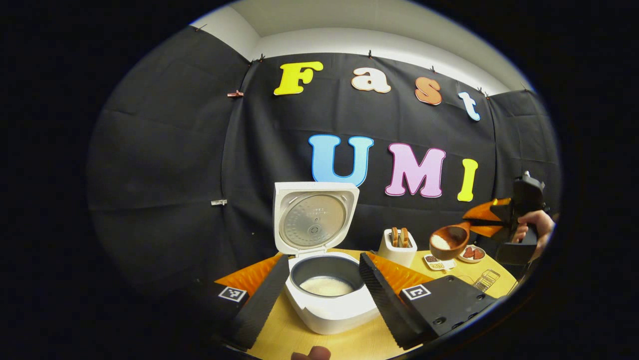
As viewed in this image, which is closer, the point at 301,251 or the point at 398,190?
the point at 301,251

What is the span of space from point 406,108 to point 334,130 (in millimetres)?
451

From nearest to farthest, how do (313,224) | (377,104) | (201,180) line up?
(313,224) → (201,180) → (377,104)

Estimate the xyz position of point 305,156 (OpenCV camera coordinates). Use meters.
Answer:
(-0.071, -0.155, 0.821)

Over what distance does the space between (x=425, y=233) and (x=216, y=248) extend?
122.2cm

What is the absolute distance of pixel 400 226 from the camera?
2.500 feet

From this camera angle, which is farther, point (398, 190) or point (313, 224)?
point (398, 190)

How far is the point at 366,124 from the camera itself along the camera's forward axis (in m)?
0.767

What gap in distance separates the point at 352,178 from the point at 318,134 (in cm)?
31.9

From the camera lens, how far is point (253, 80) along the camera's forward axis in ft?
2.677

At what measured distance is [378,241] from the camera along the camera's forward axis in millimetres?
790

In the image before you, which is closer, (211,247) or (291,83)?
(211,247)

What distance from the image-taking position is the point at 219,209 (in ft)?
2.586

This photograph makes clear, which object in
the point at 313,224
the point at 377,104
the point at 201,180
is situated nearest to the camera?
the point at 313,224

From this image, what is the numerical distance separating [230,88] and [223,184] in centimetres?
69.2

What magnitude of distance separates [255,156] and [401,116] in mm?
855

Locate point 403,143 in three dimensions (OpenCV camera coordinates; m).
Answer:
(0.442, -0.235, 0.738)

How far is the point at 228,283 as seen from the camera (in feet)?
0.249

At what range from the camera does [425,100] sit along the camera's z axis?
26.80 inches

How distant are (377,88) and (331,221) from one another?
863mm

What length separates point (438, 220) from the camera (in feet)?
2.315

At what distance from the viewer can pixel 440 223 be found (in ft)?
2.303

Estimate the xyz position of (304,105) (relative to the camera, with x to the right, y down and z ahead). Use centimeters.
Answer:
(-8.2, -49.8, 80.3)
